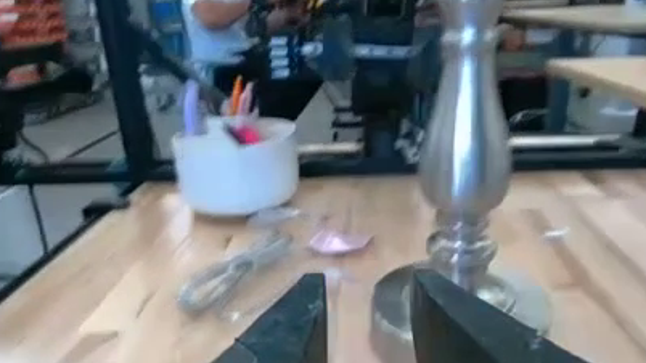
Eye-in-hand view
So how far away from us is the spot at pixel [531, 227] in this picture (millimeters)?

Approx. 553 millimeters.

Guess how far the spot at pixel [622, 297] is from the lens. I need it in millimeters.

Approx. 412 millimeters.

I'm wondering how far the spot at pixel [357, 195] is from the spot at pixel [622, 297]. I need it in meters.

Approx. 0.338 meters.

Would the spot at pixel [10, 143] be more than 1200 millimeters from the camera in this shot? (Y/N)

N.

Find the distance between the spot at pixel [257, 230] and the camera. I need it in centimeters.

Approx. 58.9 centimeters.

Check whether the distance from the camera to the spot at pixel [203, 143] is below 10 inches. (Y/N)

N.

